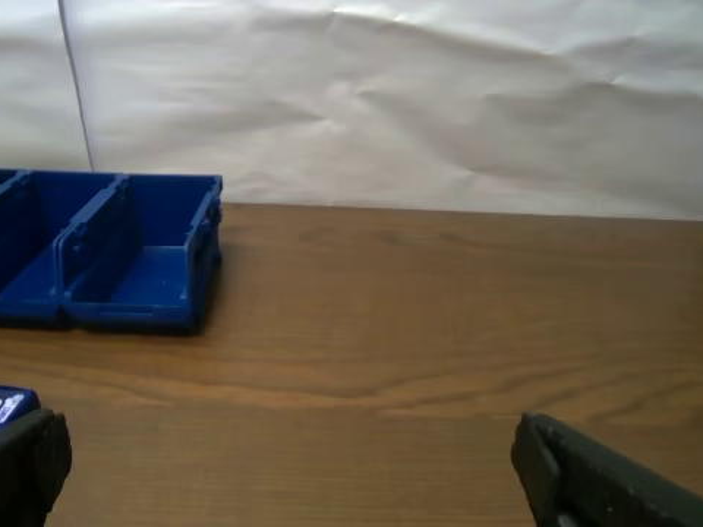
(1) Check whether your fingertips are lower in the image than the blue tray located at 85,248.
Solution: yes
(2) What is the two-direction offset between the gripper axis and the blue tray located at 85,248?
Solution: left by 17.2 centimetres / down by 9.2 centimetres
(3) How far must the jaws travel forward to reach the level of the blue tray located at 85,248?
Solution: 26.4 centimetres
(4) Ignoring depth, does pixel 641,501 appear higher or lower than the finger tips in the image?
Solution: lower
